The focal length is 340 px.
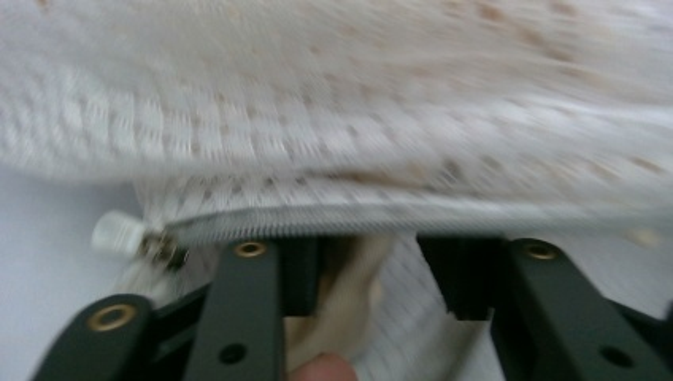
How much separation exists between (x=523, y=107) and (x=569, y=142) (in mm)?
13

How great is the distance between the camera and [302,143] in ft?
0.269

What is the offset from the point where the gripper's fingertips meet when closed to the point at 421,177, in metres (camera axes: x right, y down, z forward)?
(0.010, -0.010, -0.030)

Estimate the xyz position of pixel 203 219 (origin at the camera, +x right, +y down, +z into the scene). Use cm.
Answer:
(-3.1, 0.7, 8.2)

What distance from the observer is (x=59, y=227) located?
0.304 ft

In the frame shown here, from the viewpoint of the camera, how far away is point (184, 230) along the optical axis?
84 millimetres

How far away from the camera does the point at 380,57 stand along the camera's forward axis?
90 mm

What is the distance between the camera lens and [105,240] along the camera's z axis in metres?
0.087

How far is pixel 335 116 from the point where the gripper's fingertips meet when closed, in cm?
3.9

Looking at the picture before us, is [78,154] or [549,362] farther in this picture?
[78,154]

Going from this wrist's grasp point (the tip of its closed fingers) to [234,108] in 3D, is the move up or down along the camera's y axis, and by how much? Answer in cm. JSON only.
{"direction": "up", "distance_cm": 2.7}

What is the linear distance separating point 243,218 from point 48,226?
6.0 cm

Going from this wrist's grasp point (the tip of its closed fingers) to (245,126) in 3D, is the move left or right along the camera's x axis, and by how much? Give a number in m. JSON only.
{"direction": "left", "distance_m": 0.033}

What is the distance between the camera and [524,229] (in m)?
0.079

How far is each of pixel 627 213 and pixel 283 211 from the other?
0.081 m

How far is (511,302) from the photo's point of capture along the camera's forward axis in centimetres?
7.0

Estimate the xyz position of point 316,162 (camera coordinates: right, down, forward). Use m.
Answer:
(-0.004, -0.006, 0.082)

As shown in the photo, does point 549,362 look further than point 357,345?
No

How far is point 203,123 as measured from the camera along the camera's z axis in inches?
3.41

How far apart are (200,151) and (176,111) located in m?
0.013

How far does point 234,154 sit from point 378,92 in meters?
0.039

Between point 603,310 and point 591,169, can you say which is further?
point 591,169

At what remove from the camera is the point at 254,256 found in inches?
2.87

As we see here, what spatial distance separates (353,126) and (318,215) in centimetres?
2.3

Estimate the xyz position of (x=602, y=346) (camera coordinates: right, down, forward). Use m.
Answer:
(0.040, 0.023, 0.051)
